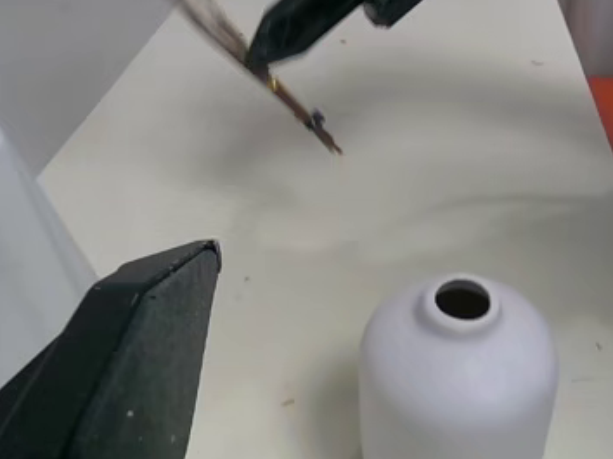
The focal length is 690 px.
Please tell me the depth of the spot at (582,168) as seen from the camera. Measure in centimetres. Digits only.
43.4
Is the spot at (201,324) in front of the spot at (399,274), as seen from the camera?
Yes.
Which is farther from the spot the photo was taken from, the spot at (419,454) or the spot at (66,293)?
spot at (66,293)
Depth-wise, the spot at (442,373) or the spot at (454,220): which comes first?
spot at (442,373)
I want to know how far the spot at (66,293) is from the spot at (454,220). Measure in centimetres. Digits only.
22.6
